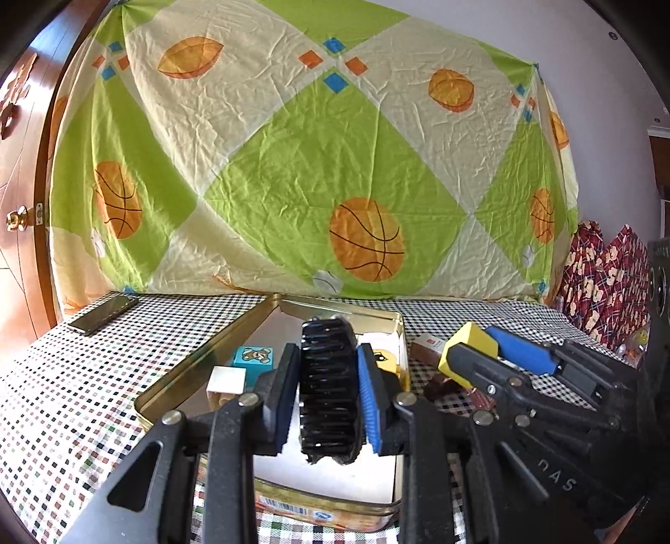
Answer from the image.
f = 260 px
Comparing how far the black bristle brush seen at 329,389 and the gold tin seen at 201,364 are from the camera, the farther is the gold tin.
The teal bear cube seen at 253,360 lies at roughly 0.24 m from the camera.
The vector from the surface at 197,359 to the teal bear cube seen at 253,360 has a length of 0.06 m.
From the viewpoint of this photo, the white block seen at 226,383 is 0.20 m away.
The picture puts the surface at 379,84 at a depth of 0.38 m.
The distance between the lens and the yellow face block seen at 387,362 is 0.25 m.
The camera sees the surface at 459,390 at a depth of 0.26 m.
